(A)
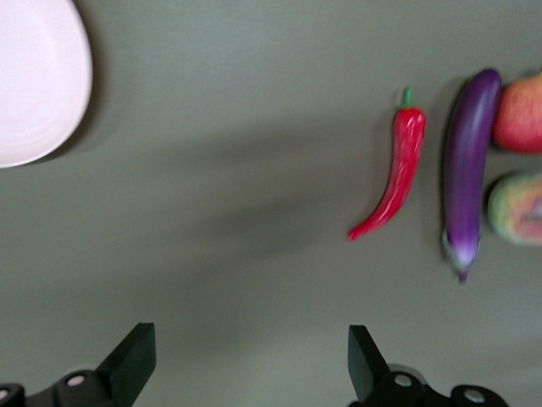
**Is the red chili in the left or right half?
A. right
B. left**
A

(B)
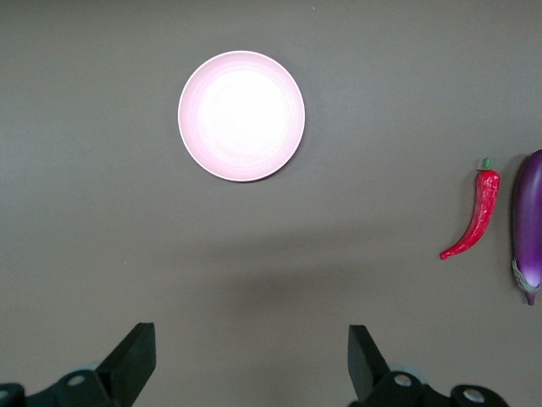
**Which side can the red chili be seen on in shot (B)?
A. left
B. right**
B

